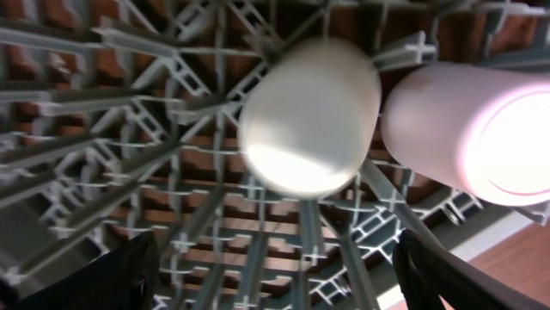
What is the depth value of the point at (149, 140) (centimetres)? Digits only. 23.2
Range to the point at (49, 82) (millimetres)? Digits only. 236
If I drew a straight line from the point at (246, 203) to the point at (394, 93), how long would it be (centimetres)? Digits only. 14.7
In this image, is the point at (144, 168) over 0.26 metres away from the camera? no
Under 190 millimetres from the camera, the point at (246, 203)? no
